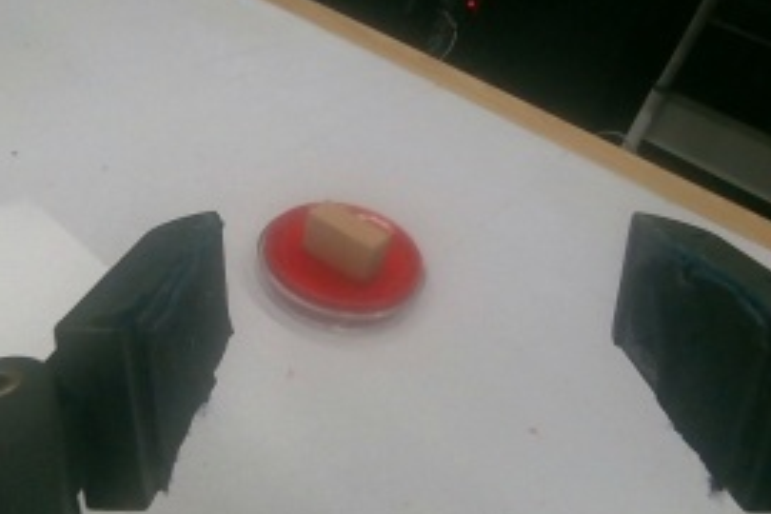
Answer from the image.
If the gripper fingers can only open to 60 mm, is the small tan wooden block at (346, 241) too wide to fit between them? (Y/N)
N

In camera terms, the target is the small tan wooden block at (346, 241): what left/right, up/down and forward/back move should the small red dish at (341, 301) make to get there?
right: 2 mm / up: 26 mm / forward: 3 mm

